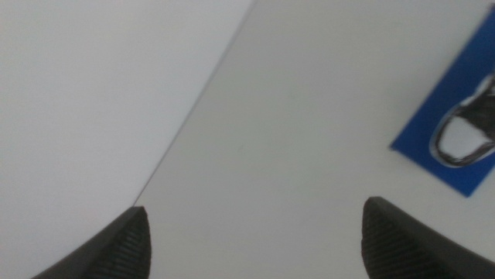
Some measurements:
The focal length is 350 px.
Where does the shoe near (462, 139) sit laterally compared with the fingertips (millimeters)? Right by 234 mm
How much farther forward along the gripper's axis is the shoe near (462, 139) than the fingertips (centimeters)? Approximately 26.3 cm
